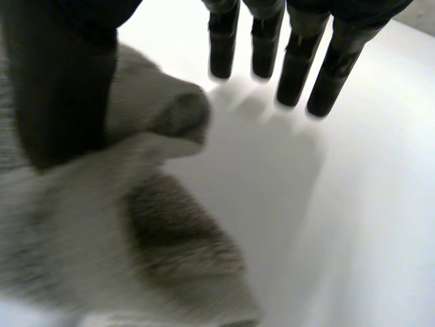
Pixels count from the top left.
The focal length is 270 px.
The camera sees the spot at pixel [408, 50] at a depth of 0.39 m.
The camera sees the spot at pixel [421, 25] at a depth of 0.45 m.
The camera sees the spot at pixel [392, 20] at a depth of 0.44 m.
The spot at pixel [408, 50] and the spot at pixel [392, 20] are 0.09 m apart.
